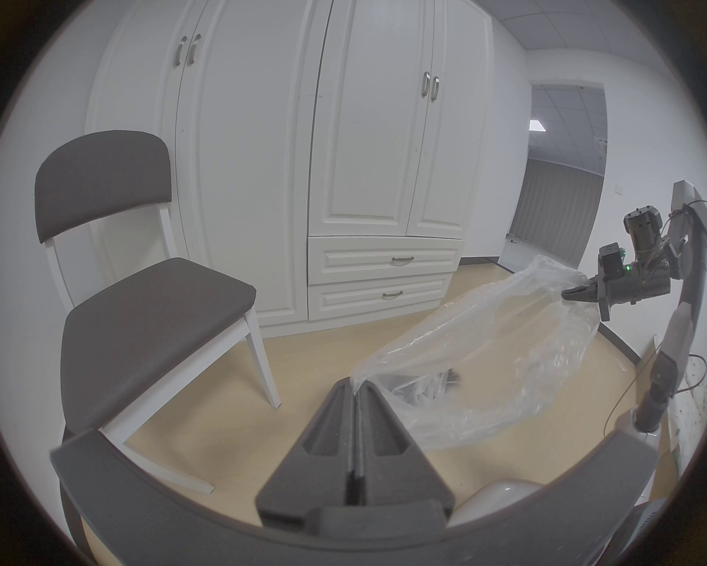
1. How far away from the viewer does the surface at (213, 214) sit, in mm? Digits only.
469
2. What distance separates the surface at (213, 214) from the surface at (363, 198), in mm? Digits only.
481
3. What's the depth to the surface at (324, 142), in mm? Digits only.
484
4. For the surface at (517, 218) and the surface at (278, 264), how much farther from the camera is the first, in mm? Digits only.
3674
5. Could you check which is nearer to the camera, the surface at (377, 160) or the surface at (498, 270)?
surface at (377, 160)
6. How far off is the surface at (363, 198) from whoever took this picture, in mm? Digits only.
621
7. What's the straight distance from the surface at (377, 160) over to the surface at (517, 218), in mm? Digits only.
6190
